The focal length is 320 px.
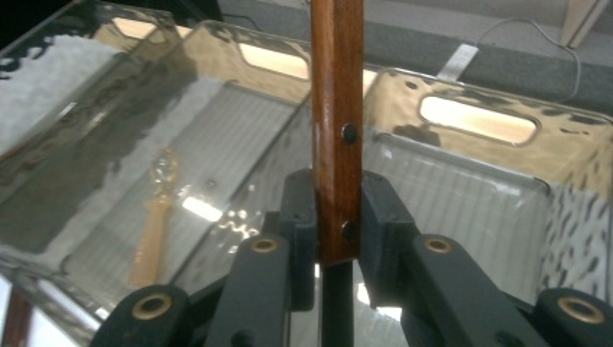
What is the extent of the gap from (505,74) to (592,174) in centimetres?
133.2

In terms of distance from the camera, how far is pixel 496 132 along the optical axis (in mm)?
245

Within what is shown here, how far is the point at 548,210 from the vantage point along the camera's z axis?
243 millimetres

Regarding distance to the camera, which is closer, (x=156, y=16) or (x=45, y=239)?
(x=45, y=239)

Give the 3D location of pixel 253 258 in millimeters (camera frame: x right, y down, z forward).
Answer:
(-11, 18, 65)

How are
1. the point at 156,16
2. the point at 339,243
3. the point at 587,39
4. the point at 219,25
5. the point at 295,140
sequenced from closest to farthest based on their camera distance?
the point at 339,243 → the point at 295,140 → the point at 219,25 → the point at 156,16 → the point at 587,39

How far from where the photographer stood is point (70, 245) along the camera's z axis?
0.915ft

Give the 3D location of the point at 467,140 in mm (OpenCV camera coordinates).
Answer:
(137, -28, 265)

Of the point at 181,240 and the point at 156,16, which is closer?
the point at 181,240

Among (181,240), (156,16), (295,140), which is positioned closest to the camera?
(295,140)

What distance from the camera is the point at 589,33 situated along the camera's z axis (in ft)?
4.461

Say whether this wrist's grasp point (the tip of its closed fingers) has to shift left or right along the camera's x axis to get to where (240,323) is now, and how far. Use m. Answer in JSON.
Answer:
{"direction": "left", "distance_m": 0.019}

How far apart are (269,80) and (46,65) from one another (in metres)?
0.269

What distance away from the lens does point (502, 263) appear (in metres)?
0.229

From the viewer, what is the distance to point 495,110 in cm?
23.0

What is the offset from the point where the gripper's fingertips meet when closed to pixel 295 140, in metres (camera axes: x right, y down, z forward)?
(-0.017, -0.032, 0.135)

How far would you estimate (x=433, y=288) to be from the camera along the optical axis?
5.8cm

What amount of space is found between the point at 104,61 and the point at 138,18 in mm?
107

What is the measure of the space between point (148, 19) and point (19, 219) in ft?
0.807

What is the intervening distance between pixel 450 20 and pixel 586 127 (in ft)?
5.150

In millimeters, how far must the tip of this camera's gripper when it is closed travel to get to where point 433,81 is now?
167

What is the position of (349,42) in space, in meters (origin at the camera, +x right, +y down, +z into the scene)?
(0.011, -0.034, 0.081)

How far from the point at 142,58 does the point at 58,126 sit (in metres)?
0.100

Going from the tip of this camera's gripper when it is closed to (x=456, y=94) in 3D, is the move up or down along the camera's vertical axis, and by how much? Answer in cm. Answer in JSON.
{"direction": "up", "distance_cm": 6.6}

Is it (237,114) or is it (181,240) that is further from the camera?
(237,114)

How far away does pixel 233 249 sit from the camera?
0.220m

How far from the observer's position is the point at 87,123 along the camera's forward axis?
10.96 inches
